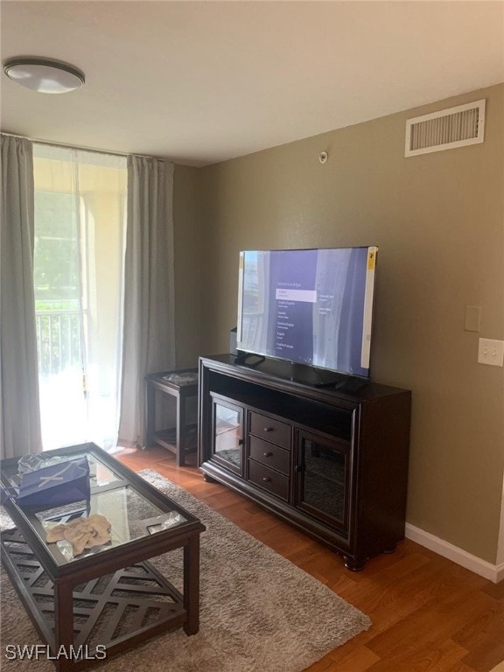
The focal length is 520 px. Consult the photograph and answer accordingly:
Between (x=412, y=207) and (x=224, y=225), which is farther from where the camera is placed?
(x=224, y=225)

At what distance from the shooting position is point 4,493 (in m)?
2.30

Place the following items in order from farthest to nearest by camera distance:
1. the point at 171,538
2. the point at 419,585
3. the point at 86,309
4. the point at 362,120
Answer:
the point at 86,309
the point at 362,120
the point at 419,585
the point at 171,538

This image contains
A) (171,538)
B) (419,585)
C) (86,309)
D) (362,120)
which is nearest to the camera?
(171,538)

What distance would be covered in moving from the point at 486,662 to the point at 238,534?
127 centimetres

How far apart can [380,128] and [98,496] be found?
7.67 feet

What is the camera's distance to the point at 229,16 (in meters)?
1.72

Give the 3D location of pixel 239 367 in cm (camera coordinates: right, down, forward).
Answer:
(-8, 19, 316)

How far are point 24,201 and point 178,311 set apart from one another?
1.47 metres

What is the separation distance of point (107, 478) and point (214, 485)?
108 centimetres

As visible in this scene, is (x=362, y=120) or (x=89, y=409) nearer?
(x=362, y=120)

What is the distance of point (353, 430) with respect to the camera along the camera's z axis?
7.92 feet

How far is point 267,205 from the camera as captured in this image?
3.66 metres

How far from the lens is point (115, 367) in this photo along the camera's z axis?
399 centimetres

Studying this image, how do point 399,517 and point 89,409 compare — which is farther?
point 89,409

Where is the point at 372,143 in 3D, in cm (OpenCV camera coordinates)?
(66, -106, 285)

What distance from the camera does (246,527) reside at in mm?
2857

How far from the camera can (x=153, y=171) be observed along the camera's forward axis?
3.97 m

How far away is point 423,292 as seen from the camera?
103 inches

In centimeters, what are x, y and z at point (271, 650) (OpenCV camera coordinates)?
(7, 116, 192)

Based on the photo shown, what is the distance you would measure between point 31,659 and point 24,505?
0.56 metres

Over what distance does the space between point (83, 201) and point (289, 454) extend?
7.51ft

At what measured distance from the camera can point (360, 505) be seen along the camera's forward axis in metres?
2.44
